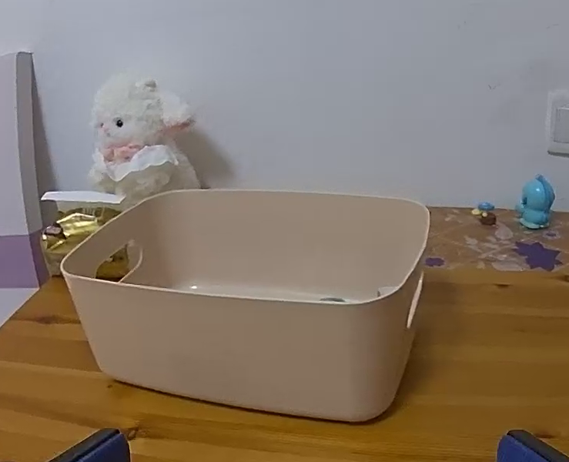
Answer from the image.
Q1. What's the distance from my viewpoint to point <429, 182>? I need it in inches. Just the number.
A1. 31.7

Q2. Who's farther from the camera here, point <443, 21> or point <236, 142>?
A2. point <236, 142>

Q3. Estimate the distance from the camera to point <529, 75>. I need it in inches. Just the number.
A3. 28.1

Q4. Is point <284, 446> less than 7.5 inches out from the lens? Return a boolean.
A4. False

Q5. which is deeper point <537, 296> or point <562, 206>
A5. point <562, 206>

